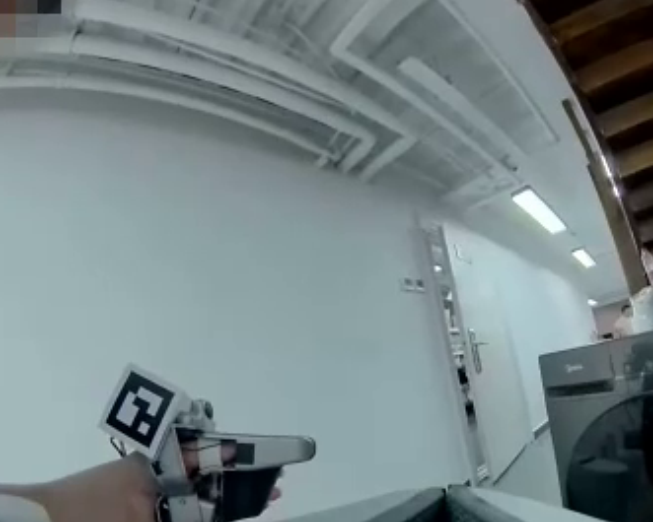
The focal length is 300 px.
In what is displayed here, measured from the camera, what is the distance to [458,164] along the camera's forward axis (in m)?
2.173

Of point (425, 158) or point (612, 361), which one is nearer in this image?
point (612, 361)

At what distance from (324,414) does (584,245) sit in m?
4.661

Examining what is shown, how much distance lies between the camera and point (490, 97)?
1777 mm

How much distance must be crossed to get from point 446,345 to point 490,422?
2.139 ft

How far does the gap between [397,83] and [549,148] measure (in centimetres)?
139.5

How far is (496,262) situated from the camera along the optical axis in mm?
2653

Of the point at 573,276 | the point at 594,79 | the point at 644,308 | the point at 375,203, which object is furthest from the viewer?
the point at 573,276

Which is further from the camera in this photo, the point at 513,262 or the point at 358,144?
the point at 513,262

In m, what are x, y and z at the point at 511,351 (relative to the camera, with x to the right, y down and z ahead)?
(1.613, 0.767, 2.211)

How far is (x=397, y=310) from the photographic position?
1788 mm

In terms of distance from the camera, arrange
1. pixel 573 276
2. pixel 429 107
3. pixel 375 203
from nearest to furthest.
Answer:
1. pixel 429 107
2. pixel 375 203
3. pixel 573 276

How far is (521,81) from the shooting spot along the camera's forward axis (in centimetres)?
143.9

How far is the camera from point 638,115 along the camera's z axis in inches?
38.67

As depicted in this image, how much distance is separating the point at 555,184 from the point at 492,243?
2.860 ft

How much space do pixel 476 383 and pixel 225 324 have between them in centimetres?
155.9

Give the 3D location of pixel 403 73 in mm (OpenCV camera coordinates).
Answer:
(336, -1031, 1558)

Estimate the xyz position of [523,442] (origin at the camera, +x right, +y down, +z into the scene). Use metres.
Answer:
(1.560, 1.489, 1.784)

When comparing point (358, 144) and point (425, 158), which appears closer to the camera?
point (358, 144)

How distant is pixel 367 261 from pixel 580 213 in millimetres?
2875

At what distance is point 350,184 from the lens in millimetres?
2024

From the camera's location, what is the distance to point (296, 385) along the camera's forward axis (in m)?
1.323

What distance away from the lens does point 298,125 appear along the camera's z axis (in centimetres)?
185.0
